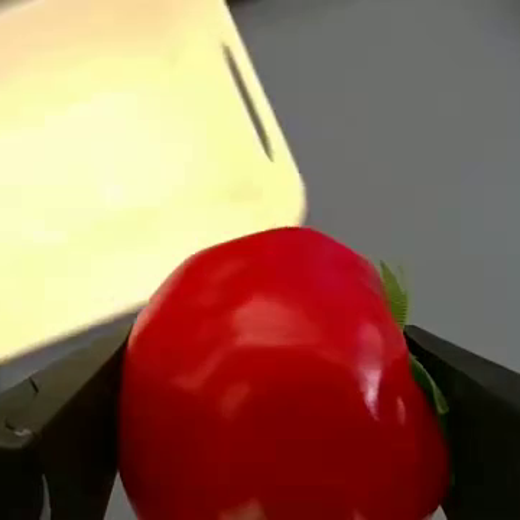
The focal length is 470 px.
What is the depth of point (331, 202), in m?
0.27
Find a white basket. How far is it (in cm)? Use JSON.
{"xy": [33, 188], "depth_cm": 27.2}
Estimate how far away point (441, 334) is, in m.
0.25
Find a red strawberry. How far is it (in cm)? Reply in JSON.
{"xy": [282, 379], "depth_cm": 7.4}
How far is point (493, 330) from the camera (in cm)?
25.1
